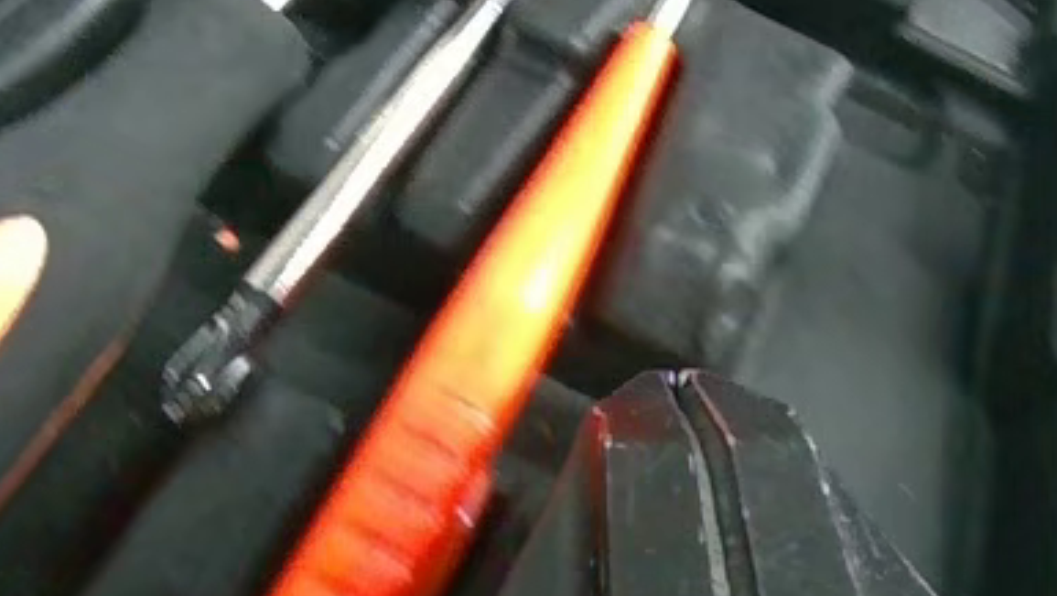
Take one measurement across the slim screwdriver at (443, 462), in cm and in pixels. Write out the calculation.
True size ≈ 1.2 cm
Opposite edges: (374, 422), (490, 489)
Size in pixels = √((490 - 374)² + (489 - 422)²) = 134 px
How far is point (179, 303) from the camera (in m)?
0.108
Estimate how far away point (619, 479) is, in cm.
7.3
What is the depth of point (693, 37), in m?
0.129
